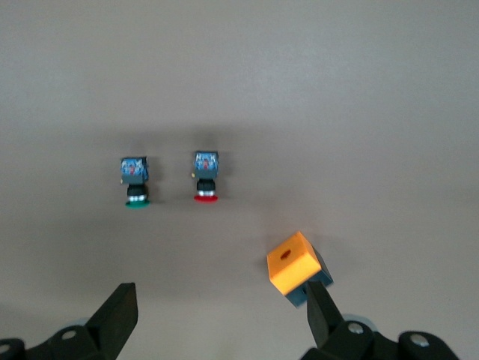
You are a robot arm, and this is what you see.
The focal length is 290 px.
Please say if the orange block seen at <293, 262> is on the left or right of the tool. From what I can see, right.
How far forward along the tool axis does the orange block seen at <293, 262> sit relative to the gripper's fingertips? Around 25.0 centimetres forward.
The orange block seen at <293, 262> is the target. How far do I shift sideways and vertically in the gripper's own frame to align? The gripper should go 9.0 centimetres right and 8.9 centimetres down.
